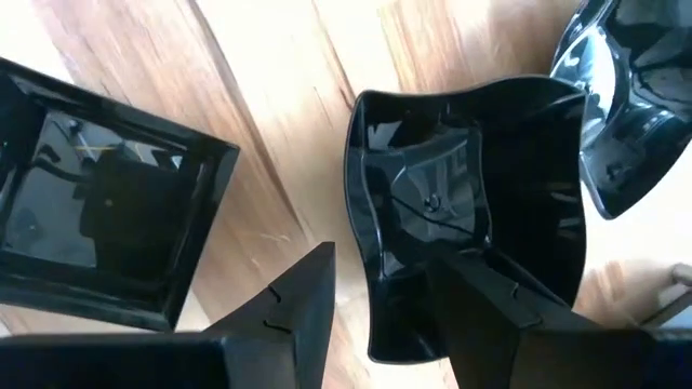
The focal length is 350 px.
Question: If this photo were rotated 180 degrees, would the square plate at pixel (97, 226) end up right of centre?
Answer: yes

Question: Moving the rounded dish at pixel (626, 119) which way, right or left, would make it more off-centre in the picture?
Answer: right

